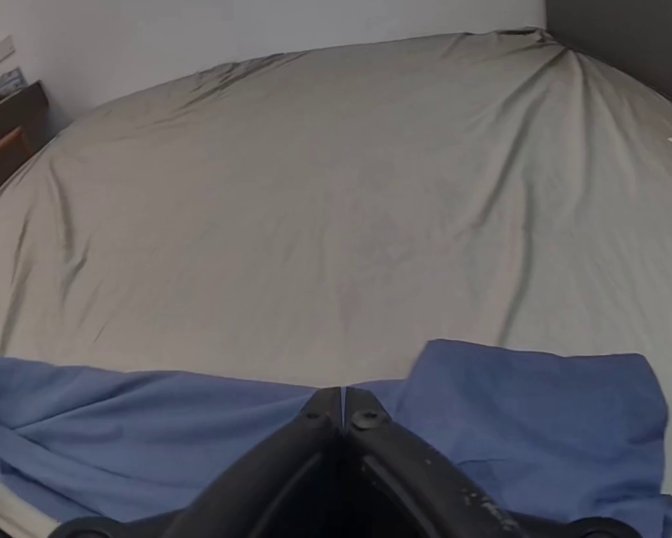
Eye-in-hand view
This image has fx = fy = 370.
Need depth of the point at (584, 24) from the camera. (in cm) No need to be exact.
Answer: In camera coordinates, the point at (584, 24) has a depth of 79 cm.
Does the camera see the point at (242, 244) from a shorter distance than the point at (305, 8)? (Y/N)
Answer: Y
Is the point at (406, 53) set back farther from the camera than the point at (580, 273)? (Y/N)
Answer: Y
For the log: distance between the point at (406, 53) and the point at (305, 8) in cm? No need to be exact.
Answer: The actual distance between the point at (406, 53) and the point at (305, 8) is close to 46 cm.
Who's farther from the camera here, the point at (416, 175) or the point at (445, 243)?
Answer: Comparing the point at (445, 243) and the point at (416, 175), the more distant object is the point at (416, 175).
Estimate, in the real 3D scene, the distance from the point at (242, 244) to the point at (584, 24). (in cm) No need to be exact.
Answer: The distance from the point at (242, 244) to the point at (584, 24) is 117 cm.
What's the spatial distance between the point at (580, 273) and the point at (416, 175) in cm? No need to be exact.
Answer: distance from the point at (580, 273) to the point at (416, 175) is roughly 25 cm
